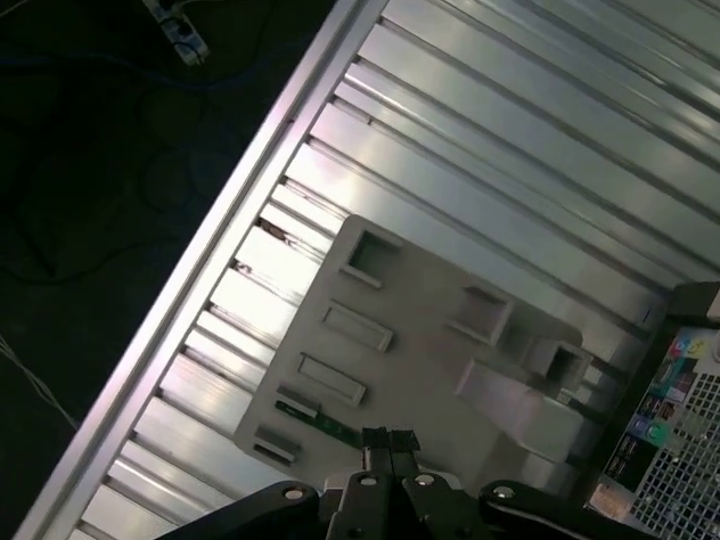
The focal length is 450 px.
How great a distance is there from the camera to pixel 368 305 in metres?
0.36

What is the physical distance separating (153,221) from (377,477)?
1.21m

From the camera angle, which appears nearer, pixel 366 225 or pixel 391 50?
pixel 366 225

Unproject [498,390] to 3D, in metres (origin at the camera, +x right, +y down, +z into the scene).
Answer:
(0.086, 0.075, 0.280)

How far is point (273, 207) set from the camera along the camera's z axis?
0.37m

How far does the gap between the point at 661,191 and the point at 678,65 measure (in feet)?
0.36

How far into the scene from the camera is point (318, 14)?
122.6 centimetres

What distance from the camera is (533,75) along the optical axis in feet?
1.25

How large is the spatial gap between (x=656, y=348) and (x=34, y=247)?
53.53 inches

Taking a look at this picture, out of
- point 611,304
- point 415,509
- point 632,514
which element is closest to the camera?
point 415,509

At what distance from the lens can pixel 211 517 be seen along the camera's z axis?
0.09 metres

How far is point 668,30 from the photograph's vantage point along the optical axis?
384mm

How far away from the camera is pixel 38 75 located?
1.18 meters

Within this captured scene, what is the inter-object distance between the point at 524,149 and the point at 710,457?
0.828 ft

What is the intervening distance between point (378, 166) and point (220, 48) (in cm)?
105.1

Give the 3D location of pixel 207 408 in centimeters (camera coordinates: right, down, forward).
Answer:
(-12.2, 11.1, 35.9)

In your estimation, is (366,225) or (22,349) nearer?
(366,225)

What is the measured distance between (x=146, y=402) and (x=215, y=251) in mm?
134

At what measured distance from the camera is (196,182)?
118.4cm

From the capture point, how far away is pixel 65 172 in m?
1.17

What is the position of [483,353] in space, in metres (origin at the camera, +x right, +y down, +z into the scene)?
(0.099, 0.067, 0.361)

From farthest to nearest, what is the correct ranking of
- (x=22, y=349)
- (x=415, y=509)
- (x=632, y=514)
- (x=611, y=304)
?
(x=22, y=349) → (x=611, y=304) → (x=632, y=514) → (x=415, y=509)

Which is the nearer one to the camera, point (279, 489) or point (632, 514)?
point (279, 489)
